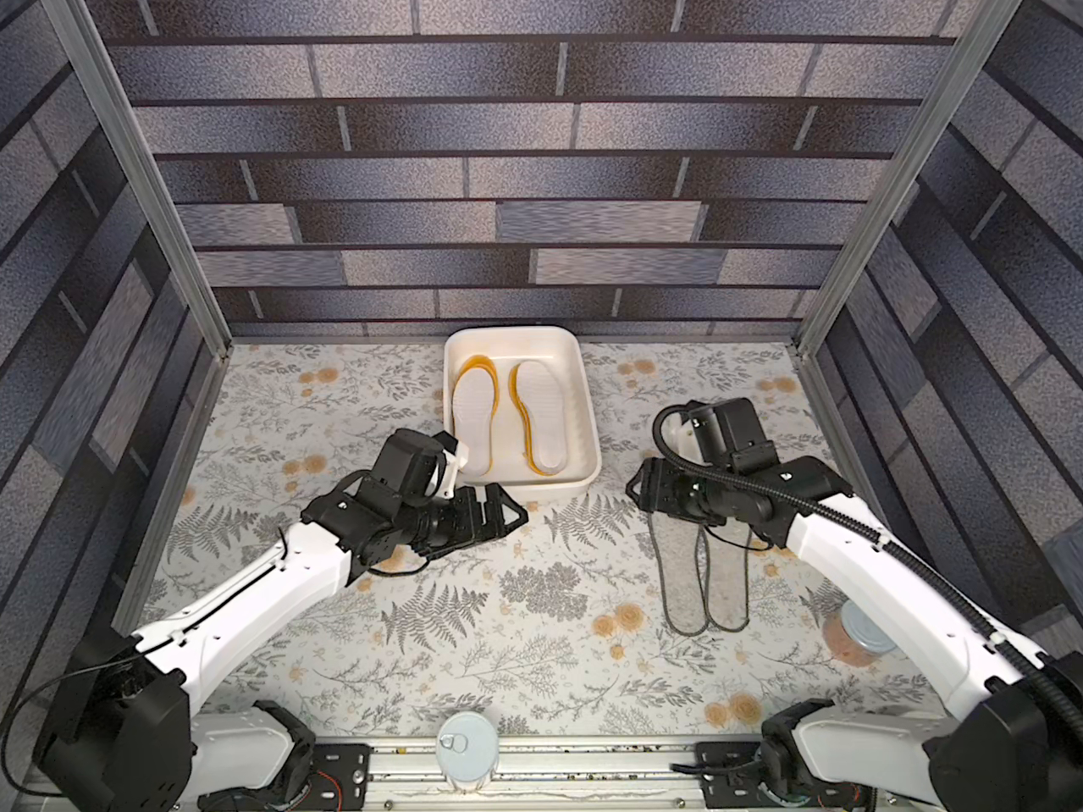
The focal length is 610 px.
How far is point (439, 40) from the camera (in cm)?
85.3
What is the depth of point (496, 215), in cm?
106.6
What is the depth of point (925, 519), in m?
0.943
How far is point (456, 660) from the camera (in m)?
0.847
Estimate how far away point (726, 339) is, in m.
1.246
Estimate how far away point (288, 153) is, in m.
0.971
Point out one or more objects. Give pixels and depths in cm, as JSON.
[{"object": "aluminium front rail", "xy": [596, 773], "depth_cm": 77.4}]
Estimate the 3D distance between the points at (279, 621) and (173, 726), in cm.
11.5
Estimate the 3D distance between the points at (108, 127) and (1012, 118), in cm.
123.3
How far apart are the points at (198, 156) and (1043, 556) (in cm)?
128.5
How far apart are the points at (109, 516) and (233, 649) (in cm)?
57.7
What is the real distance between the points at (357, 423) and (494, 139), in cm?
53.5
